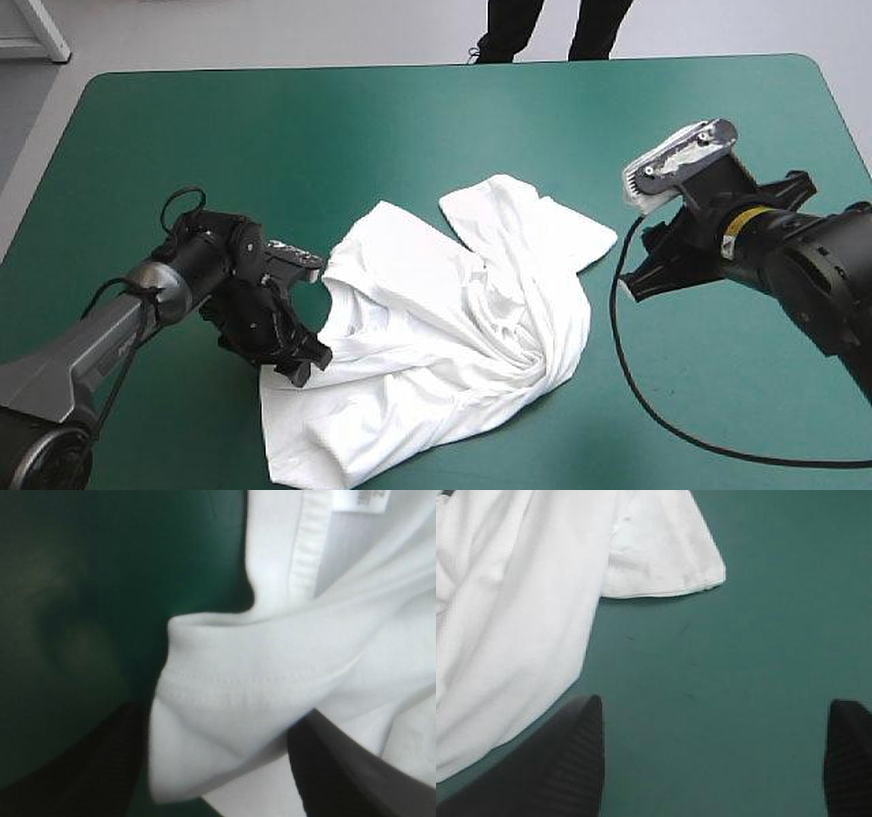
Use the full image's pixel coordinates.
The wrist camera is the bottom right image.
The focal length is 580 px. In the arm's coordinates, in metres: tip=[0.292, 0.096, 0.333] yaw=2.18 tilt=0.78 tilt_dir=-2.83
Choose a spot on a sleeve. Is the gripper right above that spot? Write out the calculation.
Sleeve: at (669, 554)
Going straight down, the gripper lands at: (588, 787)
Offset right in the image ≈ 0.039 m
Offset up in the image ≈ 0.151 m
Image right, in the arm's axes = (cos(yaw), sin(yaw)) = (cos(2.18), sin(2.18)) = (-0.572, 0.820)
Image up, in the arm's axes = (-sin(yaw), cos(yaw)) = (-0.820, -0.572)
Move = offset right * image right + offset up * image up = 0.039 * (-0.572, 0.820) + 0.151 * (-0.820, -0.572) = (-0.146, -0.054) m
Target = tip + move = (0.292, 0.096) + (-0.146, -0.054) = (0.146, 0.042) m
Distance to move = sqrt((-0.146)^2 + (-0.054)^2) = 0.156 m
Lined up (within 0.02 m)? 0.156 >= 0.02, so no
